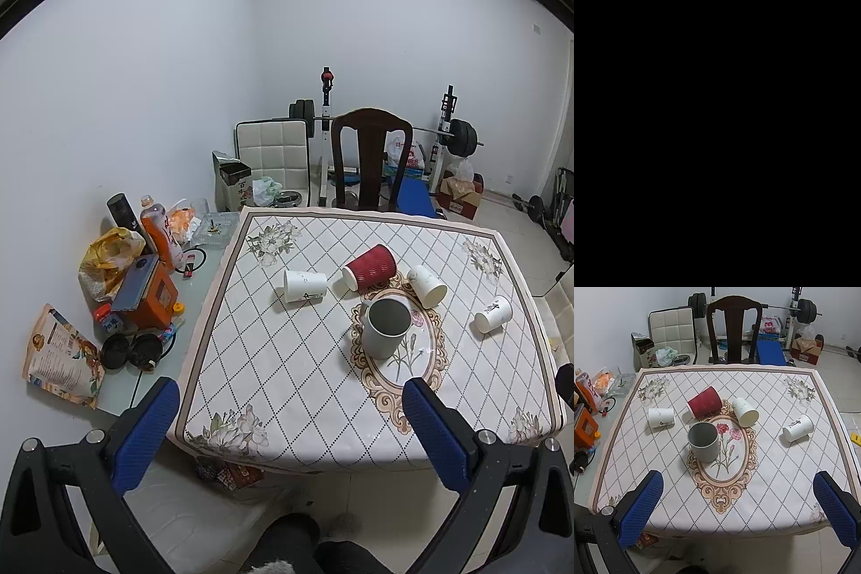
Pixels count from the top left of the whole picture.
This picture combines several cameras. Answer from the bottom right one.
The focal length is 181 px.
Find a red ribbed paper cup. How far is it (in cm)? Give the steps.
Pixel: (704, 406)
Opposite edges: (692, 412), (719, 396)
Size in pixels = sqrt((719 - 692)^2 + (412 - 396)^2) = 31 px
Physical size: about 10.5 cm
Distance = focal length * physical size / size in pixels = 181 * 10.5 / 31 = 61.3 cm
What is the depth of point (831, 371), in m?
2.143
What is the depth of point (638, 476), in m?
0.486
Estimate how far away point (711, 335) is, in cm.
128.0
